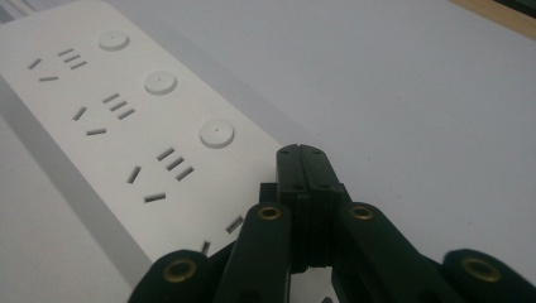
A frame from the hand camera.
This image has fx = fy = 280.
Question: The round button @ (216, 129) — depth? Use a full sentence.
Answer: The round button @ (216, 129) lies at roughly 120 millimetres from the camera.

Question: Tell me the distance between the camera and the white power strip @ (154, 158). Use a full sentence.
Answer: The distance from the camera to the white power strip @ (154, 158) comes out to 111 millimetres.

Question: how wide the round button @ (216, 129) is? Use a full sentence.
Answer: The estimated width of the round button @ (216, 129) is 14 millimetres.

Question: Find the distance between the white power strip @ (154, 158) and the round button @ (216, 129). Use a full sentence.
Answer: The estimated distance from the round button @ (216, 129) to the white power strip @ (154, 158) is 28 millimetres.

